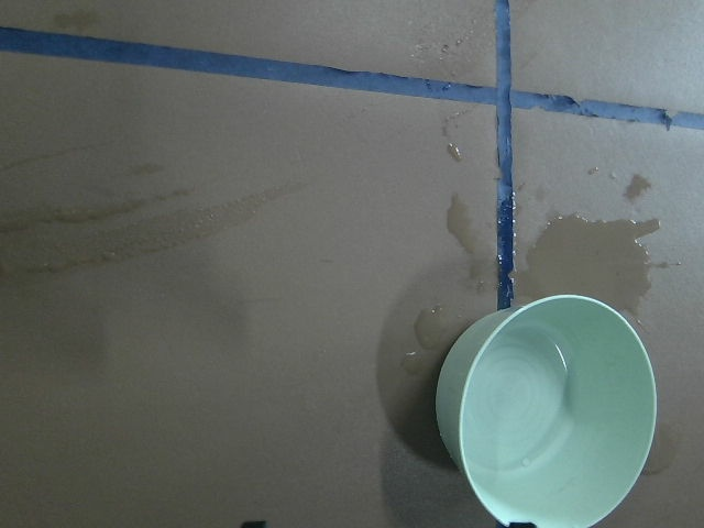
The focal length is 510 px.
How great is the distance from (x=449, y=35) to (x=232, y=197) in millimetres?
149

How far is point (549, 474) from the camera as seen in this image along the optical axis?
28.9 centimetres

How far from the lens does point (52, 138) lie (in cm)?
21.8

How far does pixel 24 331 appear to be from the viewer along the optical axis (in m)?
0.215

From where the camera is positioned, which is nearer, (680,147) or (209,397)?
(209,397)

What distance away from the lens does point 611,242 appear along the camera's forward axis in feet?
1.044

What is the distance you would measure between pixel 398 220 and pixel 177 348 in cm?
12.7

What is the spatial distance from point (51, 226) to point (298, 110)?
0.404 feet

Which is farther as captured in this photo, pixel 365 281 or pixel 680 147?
pixel 680 147

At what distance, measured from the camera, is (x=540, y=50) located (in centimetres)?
30.0

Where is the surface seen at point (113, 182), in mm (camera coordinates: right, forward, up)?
(-105, 226, 38)

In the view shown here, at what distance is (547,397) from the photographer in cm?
29.7

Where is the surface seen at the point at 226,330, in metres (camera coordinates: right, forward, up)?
(-0.060, 0.242, -0.030)

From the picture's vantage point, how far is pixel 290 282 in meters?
0.252

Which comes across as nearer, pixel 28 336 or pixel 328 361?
pixel 28 336

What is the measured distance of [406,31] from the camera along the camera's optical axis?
272 millimetres

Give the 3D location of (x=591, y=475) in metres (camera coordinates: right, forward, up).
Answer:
(0.131, 0.280, -0.115)

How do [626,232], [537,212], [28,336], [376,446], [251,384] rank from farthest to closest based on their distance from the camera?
1. [626,232]
2. [537,212]
3. [376,446]
4. [251,384]
5. [28,336]

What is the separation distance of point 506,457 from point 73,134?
273mm

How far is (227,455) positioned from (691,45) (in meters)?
0.385

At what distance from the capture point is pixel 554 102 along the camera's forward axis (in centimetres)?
30.4

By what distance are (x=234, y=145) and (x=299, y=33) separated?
2.59 inches

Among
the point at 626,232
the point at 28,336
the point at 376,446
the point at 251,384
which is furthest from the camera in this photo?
the point at 626,232
